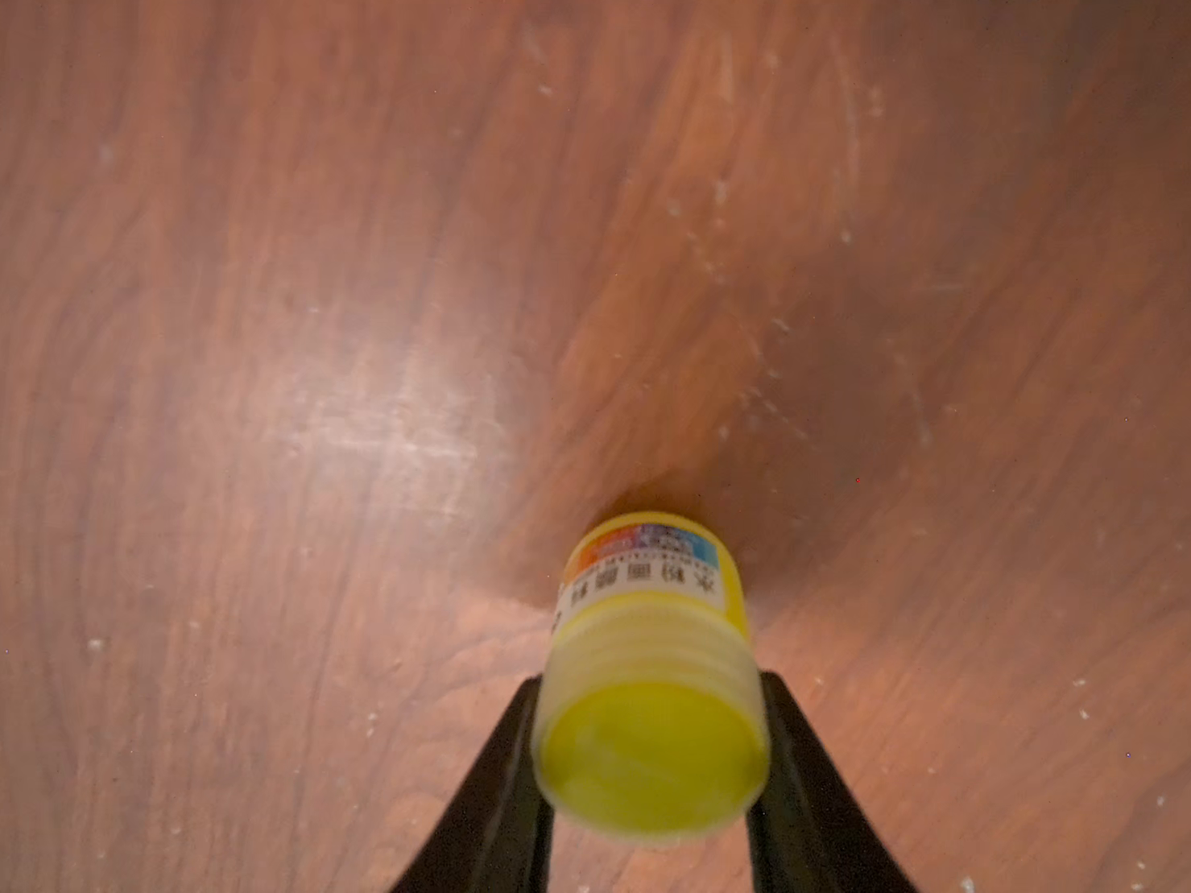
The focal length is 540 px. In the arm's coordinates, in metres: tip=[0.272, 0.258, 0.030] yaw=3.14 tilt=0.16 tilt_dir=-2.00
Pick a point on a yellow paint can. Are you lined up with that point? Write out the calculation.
Yellow paint can: at (652, 678)
Where the gripper would land: (661, 713)
Gap right in the image ≈ -0.003 m
Gap up in the image ≈ 0.024 m
Image right, in the arm's axes = (cos(yaw), sin(yaw)) = (cos(3.14), sin(3.14)) = (-1.000, 0.002)
Image up, in the arm's axes = (-sin(yaw), cos(yaw)) = (-0.002, -1.000)
Move = gap right × image right + gap up × image up = -0.003 × (-1.000, 0.002) + 0.024 × (-0.002, -1.000) = (0.003, -0.024) m
Goal = tip + move = (0.272, 0.258) + (0.003, -0.024) = (0.275, 0.234) m
Distance to move = √(0.003² + (-0.024)²) = 0.024 m
Lined up (within 0.02 m)? 0.024 ≥ 0.02, so no
